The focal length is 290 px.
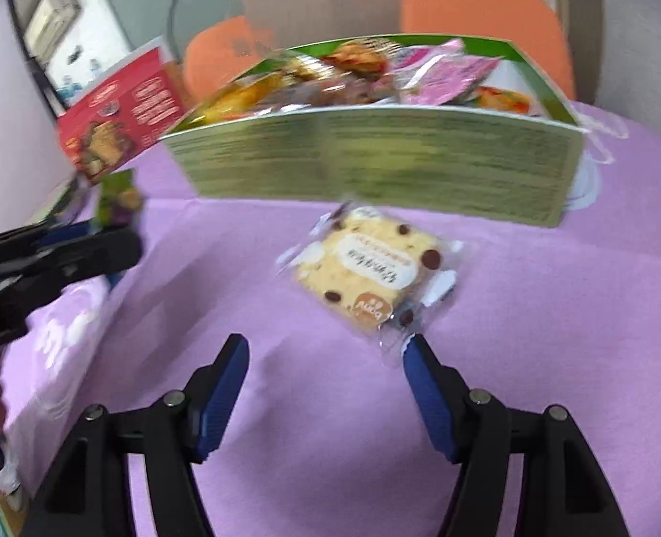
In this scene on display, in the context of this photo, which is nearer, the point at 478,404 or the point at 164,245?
the point at 478,404

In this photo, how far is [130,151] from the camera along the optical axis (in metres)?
0.38

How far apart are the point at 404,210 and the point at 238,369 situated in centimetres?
13.1

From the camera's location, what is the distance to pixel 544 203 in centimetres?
12.9

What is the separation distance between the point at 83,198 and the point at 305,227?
429 millimetres

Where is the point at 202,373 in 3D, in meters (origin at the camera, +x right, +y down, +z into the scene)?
(-0.042, 0.035, 0.086)

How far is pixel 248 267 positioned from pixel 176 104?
1.193ft

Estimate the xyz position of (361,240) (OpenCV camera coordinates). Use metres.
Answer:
(0.016, -0.014, 0.150)

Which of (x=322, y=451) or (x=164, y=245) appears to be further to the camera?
(x=164, y=245)

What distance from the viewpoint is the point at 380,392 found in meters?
0.12

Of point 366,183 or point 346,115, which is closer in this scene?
point 346,115

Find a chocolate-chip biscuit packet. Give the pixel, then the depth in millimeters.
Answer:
(370,271), 137 millimeters

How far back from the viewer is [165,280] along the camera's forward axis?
0.618ft

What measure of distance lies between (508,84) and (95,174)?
0.62 m

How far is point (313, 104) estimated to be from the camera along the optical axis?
0.16 meters

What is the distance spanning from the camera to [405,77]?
0.15 meters

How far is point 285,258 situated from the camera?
0.570 ft

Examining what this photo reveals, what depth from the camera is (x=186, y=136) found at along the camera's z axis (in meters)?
0.18
